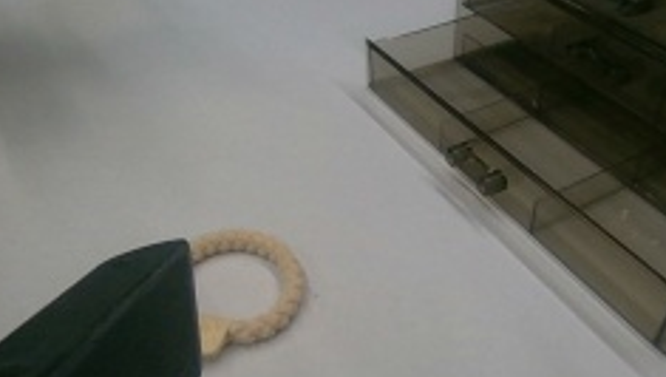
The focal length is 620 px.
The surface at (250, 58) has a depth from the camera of 40.7 cm.
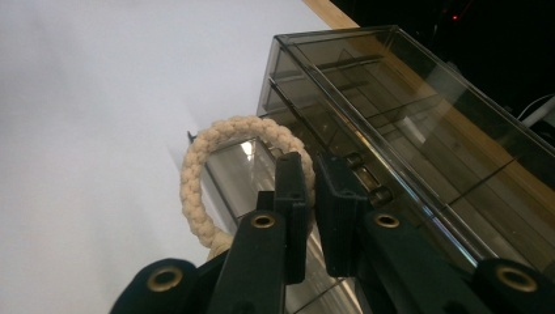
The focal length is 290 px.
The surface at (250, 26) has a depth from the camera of 40.8 cm.
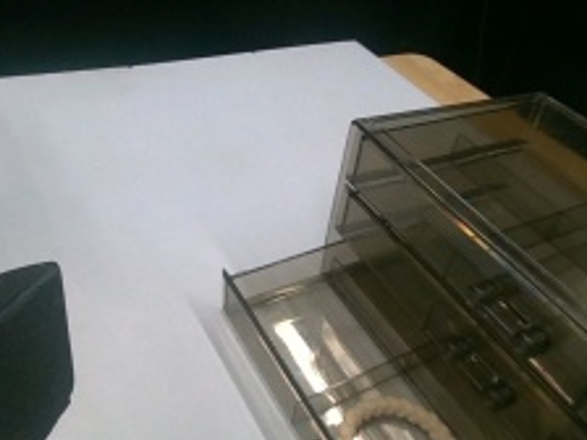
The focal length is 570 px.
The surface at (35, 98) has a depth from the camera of 45.9 cm.
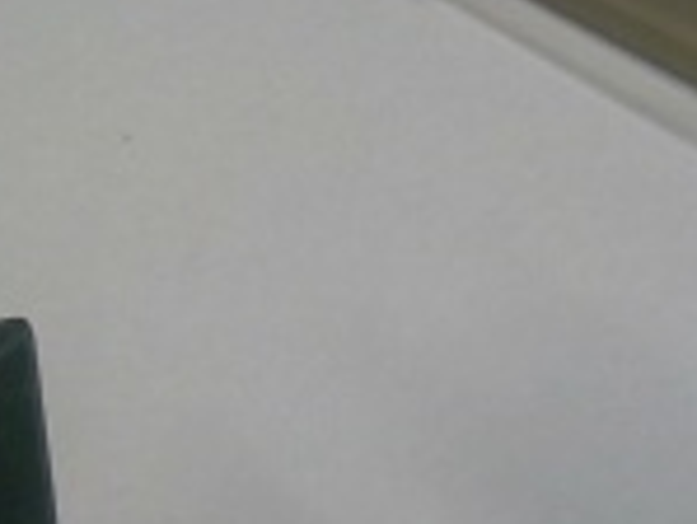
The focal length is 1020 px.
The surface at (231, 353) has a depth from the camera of 17.7 cm.
